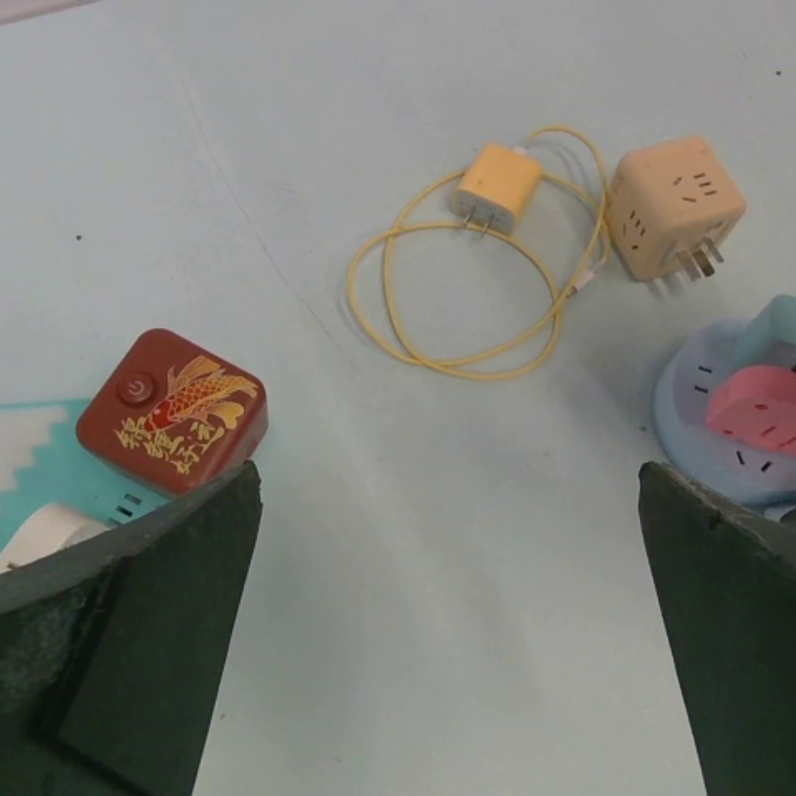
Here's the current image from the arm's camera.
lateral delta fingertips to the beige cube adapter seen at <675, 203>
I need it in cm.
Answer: right 12.4
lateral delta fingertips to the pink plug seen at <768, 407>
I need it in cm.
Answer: right 14.2
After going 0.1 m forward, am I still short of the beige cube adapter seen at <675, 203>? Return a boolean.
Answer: true
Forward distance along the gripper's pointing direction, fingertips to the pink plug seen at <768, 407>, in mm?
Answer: 100
